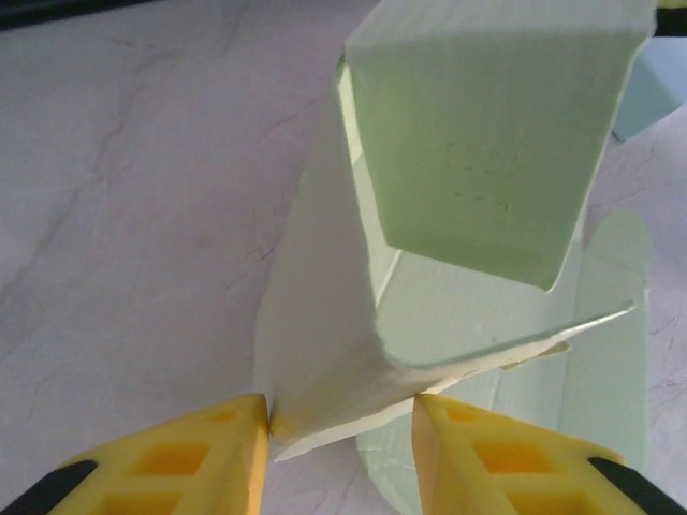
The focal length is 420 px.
[request] What depth would a depth sensor at the camera report for the point at (192, 52)?
[reply] roughly 19.9 cm
[request] Figure out whether the point at (27, 451) or the point at (685, 294) is nearer the camera.
[reply] the point at (27, 451)
[request] Is the point at (184, 71) nearer the camera than the point at (233, 409), or is it the reverse?
[reply] the point at (233, 409)
[request] Find the distance between the point at (528, 396) and the camera.
[reply] roughly 20.2 cm
[request] I want to know how far the point at (680, 246) is from the camera.
[reply] roughly 28.3 cm
